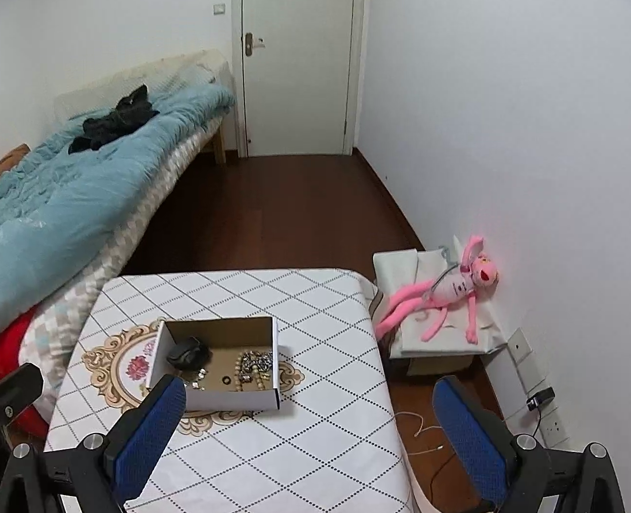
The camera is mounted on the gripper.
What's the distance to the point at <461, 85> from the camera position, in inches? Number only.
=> 32.8
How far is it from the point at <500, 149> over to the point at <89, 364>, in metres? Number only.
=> 1.111
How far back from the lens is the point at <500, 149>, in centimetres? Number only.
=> 71.0
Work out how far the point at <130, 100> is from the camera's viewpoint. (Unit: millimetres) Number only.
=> 1383
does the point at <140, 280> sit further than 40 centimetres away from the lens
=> Yes.
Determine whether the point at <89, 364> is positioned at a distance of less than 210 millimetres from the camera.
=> No.
